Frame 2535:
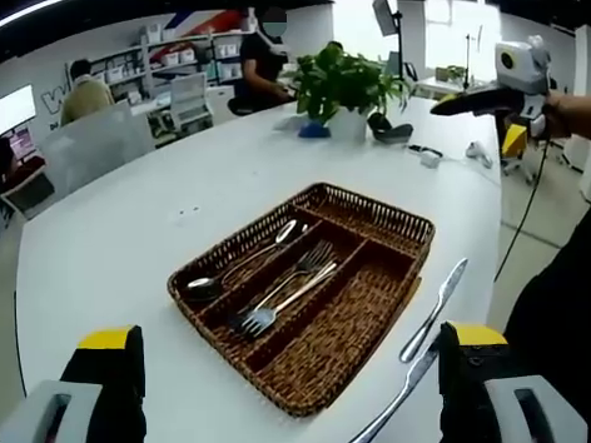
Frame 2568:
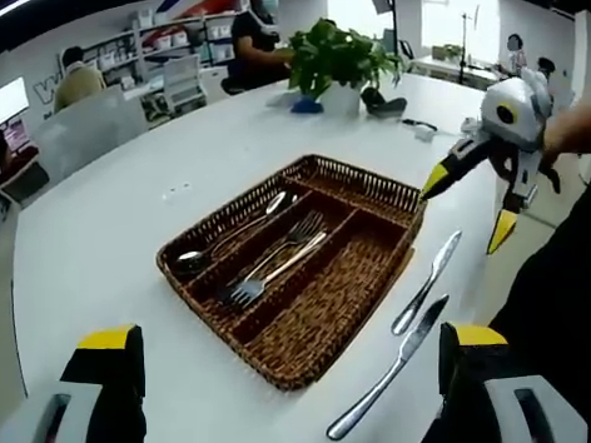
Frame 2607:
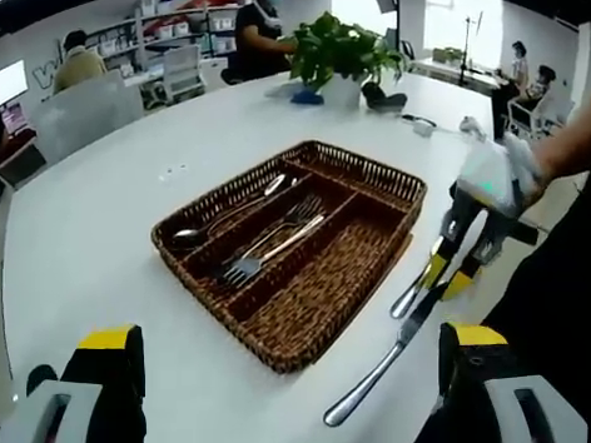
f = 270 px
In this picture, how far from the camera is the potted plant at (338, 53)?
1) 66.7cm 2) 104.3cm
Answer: 1
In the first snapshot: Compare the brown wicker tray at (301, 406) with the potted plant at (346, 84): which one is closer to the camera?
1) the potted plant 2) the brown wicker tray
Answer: 2
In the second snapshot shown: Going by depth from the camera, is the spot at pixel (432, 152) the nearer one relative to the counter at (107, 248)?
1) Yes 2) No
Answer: 2
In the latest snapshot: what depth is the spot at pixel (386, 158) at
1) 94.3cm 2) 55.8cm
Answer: 2
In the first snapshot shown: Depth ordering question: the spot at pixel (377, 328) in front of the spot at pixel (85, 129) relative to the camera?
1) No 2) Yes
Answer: 2
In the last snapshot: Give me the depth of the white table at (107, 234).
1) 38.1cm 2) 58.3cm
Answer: 1
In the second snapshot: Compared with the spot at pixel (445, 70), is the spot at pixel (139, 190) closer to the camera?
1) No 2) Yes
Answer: 2
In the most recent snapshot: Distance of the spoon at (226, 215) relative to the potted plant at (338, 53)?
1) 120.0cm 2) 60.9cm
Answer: 2
